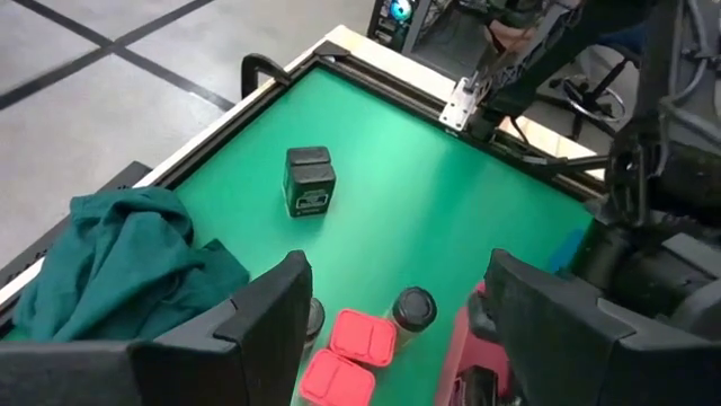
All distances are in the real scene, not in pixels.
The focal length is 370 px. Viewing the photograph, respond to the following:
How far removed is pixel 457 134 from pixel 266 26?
2.02 meters

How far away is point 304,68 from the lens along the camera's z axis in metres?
0.73

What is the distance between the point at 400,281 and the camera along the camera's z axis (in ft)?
1.71

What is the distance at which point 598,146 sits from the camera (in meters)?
2.40

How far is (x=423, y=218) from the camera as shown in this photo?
0.60m

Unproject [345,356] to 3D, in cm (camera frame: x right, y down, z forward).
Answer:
(-1.9, 15.1, 36.6)

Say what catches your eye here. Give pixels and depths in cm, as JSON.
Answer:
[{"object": "cloth", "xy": [113, 266], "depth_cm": 36.8}]

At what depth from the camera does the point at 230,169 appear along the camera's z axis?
1.846 feet

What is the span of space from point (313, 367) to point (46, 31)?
94.51 inches

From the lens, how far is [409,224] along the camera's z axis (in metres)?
0.58

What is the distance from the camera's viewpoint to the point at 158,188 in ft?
1.56

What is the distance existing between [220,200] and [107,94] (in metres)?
1.61

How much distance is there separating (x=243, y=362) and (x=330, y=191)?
45.5cm

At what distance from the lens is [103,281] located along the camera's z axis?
1.176 ft

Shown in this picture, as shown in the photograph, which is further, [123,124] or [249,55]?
[123,124]

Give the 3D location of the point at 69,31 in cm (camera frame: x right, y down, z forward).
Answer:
(-153.1, -91.1, 187.4)

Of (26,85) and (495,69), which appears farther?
(26,85)

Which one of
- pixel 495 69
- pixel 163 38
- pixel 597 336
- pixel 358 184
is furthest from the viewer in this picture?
pixel 163 38
